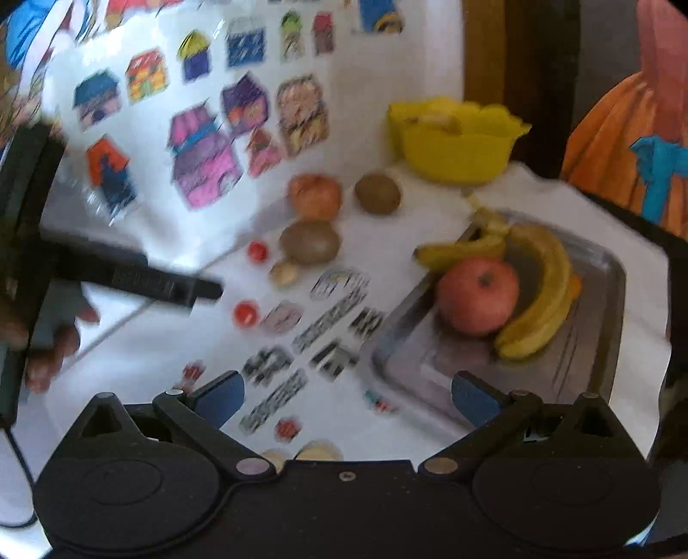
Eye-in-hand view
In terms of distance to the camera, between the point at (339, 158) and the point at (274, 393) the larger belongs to the point at (339, 158).
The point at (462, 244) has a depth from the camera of 29.5 centimeters.
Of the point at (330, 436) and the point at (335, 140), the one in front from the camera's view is the point at (330, 436).
